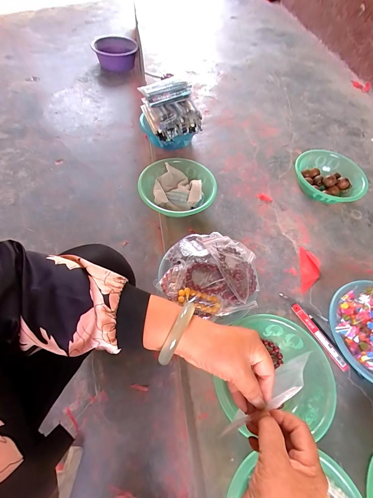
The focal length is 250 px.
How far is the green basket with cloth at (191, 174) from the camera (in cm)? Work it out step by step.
Edges: (137, 187), (217, 187)
Physical size ~ 25.3 cm
Size in the image = 217 - 137 = 80 px
Depth = focal length * physical size / size in the image = 250 * 25.3 / 80 = 79.1 cm
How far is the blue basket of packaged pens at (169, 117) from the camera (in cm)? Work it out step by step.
Edges: (171, 76), (171, 149)
Physical size ~ 25.0 cm
Size in the image = 149 - 76 = 73 px
Depth = focal length * physical size / size in the image = 250 * 25.0 / 73 = 85.6 cm
